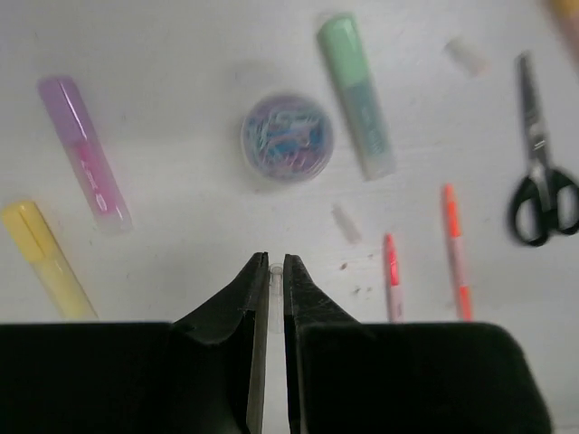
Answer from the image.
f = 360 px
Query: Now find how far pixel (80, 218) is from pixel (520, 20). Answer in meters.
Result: 0.37 meters.
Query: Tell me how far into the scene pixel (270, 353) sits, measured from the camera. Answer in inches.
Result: 4 inches.
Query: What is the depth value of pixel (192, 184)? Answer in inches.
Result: 11 inches.
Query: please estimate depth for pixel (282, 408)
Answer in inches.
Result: 13 inches.
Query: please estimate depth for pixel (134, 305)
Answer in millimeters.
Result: 299 millimeters.
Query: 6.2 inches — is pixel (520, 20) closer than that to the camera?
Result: No.
